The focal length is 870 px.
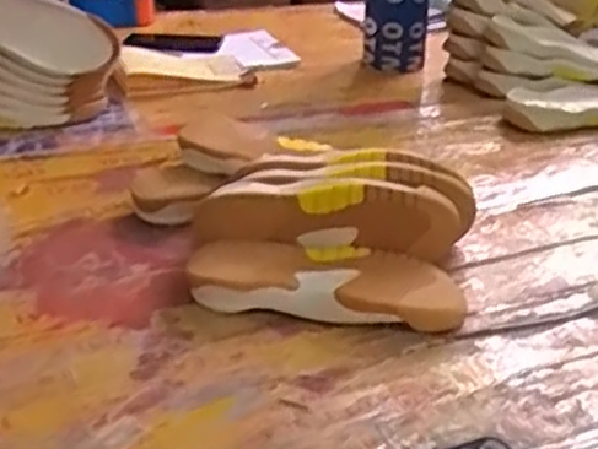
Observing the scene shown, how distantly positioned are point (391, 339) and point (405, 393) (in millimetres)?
66

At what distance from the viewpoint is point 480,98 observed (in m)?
1.333

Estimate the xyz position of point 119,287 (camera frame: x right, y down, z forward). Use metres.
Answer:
(-0.164, 0.057, 0.829)

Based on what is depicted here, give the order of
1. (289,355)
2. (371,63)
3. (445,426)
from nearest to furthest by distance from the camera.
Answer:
(445,426) < (289,355) < (371,63)

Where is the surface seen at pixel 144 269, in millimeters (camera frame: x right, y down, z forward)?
(-147, 42, 856)

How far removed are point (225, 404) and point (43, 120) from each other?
24.91 inches

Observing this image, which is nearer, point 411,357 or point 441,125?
point 411,357

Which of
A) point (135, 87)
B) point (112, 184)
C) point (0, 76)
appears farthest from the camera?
point (135, 87)

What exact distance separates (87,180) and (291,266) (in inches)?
13.75

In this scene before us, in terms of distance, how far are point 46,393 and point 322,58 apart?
0.974m

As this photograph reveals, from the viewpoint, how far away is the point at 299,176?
0.881 meters

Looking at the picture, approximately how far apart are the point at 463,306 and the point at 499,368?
0.078 meters

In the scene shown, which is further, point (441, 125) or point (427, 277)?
point (441, 125)

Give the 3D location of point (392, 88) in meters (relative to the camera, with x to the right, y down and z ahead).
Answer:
(0.149, -0.218, 1.373)

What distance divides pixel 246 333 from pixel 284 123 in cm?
51.3

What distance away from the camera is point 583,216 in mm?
980

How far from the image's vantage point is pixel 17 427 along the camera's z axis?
2.183ft

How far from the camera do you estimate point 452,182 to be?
87.5 centimetres

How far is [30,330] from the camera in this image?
771 millimetres

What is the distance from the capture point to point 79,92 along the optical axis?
3.897ft

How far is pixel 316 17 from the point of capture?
174.8 centimetres

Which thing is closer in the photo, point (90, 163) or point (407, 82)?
point (90, 163)

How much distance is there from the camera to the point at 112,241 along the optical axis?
0.904 meters
